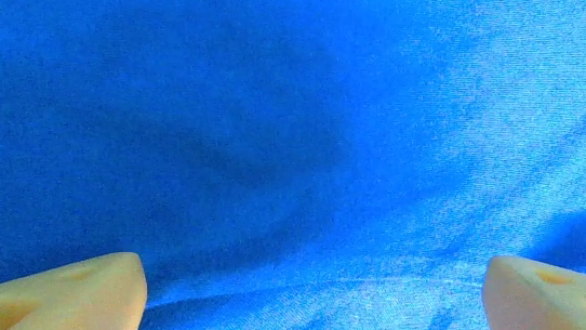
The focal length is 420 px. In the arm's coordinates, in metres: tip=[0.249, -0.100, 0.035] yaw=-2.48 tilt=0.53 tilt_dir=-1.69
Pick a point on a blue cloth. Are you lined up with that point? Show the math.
Blue cloth: pixel (322, 87)
Where the gripper would land: (280, 240)
Error right in the picture ≈ 0.012 m
Error up in the picture ≈ 0.041 m
Picture right, in the arm's axes = (cos(yaw), sin(yaw)) = (cos(-2.48), sin(-2.48)) = (-0.789, -0.614)
Picture up, in the arm's axes = (-sin(yaw), cos(yaw)) = (0.614, -0.789)
Move = error right × picture right + error up × picture up = 0.012 × (-0.789, -0.614) + 0.041 × (0.614, -0.789) = (0.016, -0.040) m
New position = tip + move = (0.249, -0.100) + (0.016, -0.040) = (0.265, -0.140) m
Length of the move = √(0.016² + (-0.040)²) = 0.043 m
Lined up (within 0.02 m)? 0.043 ≥ 0.02, so no
